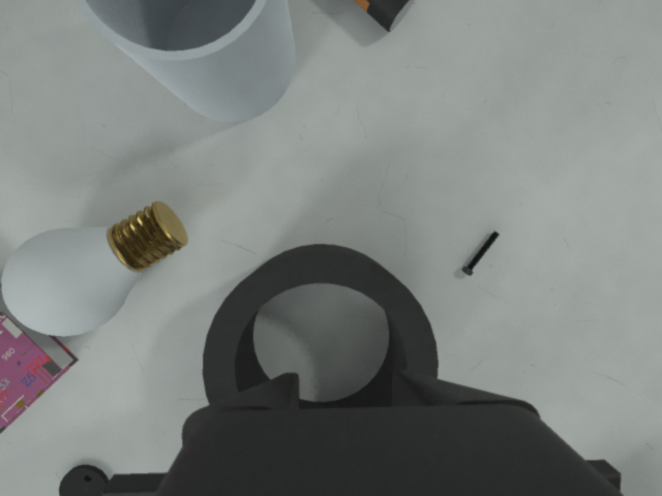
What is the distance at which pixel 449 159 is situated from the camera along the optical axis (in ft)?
0.715

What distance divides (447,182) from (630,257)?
0.112 meters

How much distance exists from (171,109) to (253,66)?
7.9 cm

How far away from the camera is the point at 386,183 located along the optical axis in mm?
218

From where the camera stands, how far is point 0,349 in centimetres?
20.6

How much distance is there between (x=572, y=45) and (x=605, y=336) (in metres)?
0.161

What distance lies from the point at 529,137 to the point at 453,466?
8.05 inches

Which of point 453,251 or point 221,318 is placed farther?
point 453,251

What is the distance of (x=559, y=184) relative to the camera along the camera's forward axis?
22.0cm

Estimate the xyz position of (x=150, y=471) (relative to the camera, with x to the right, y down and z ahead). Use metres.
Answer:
(-0.103, 0.128, 0.228)

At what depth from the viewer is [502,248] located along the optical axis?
0.222 meters

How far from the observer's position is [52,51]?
0.209 metres

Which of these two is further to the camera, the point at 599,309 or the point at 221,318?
the point at 599,309

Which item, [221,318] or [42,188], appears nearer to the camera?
[221,318]

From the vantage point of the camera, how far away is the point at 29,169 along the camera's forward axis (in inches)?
8.41

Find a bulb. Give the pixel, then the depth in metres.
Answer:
(86, 270), 0.174 metres

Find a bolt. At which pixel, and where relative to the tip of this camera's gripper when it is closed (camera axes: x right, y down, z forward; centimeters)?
[480, 253], offset (7.6, -4.9, 7.1)

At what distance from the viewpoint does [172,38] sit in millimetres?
206

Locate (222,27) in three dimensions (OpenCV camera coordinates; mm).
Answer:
(-56, -114, 206)
